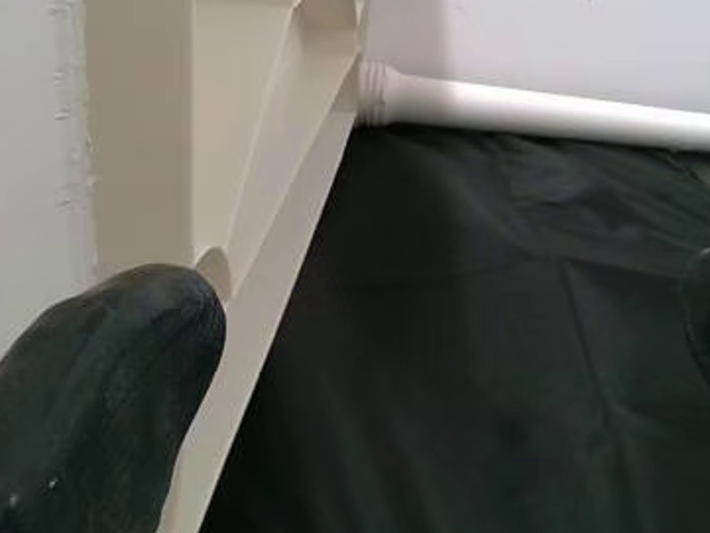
> I'd like to know the distance between the spot at pixel <463, 451> and the spot at pixel <496, 61>. Report lengths in cm. Digits only.
33.8
> Depth estimate for the spot at pixel <67, 26>, please. Report lengths in cm. Digits only.
11.5
> Report the depth value at the spot at pixel <386, 504>. Report lengths in cm. Digits only.
23.4
> How far away does the spot at pixel <594, 138> sit from the point where this was shot, in cm? Digits only.
51.4
> Give the 3D distance separating the spot at pixel <93, 46> and the spot at pixel <67, 26>. Report lengths in cm. Digits only.
0.4
> How far from the camera would you say the spot at pixel <496, 61> is, in cm? Digits only.
52.6
> distance from camera to the spot at pixel <319, 473>, in cm? Digits only.
24.5
